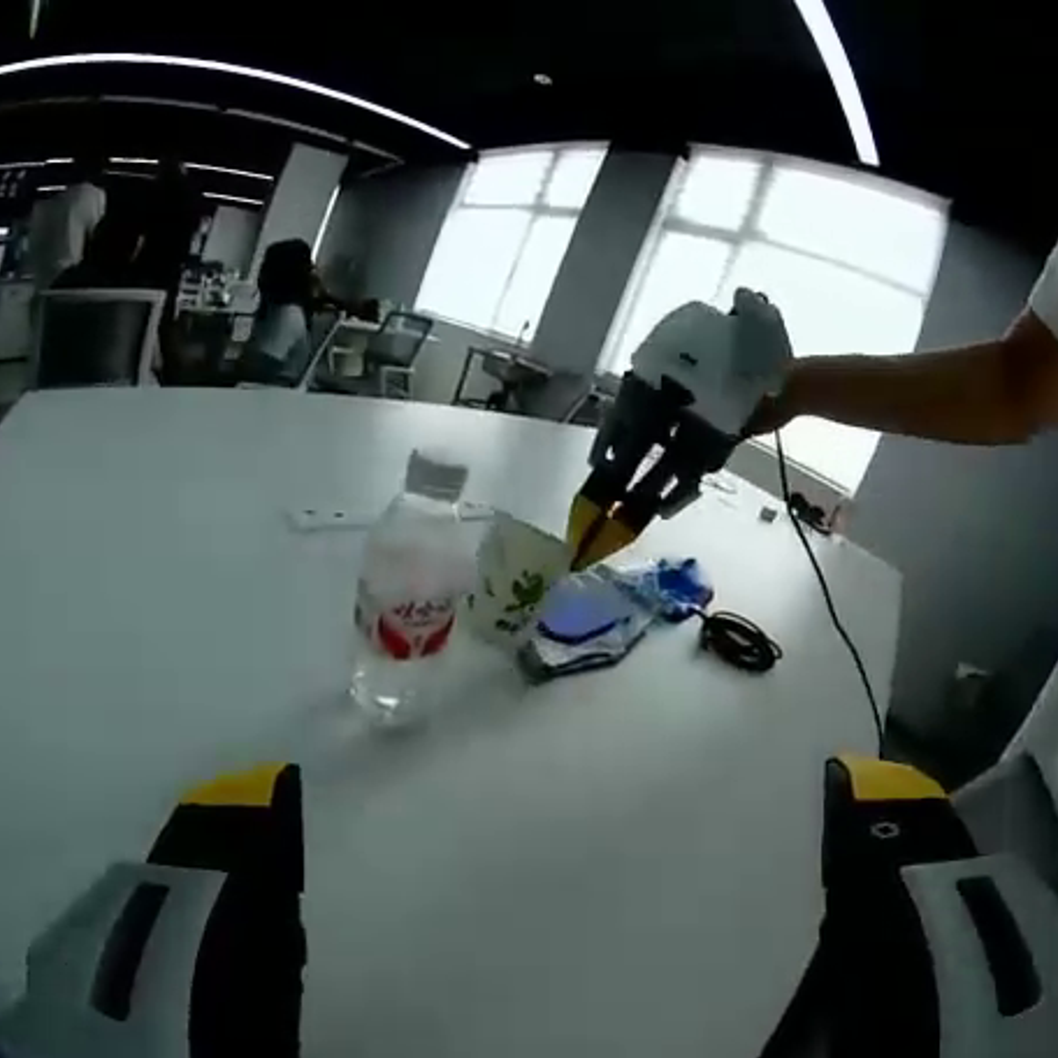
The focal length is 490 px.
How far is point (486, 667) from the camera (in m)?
0.379
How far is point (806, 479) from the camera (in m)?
2.299
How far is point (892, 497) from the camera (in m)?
1.971
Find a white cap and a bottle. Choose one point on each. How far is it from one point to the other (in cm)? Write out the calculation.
White cap: at (439, 476), depth ≈ 23.5 cm
Bottle: at (418, 567), depth ≈ 24.5 cm
Offset in the image plane ≈ 4.7 cm
Depth offset = 24.5 - 23.5 = 1.0 cm
Straight-line distance = √(offset in the image plane² + depth offset²) = √(4.7² + 1.0²) = 4.8 cm
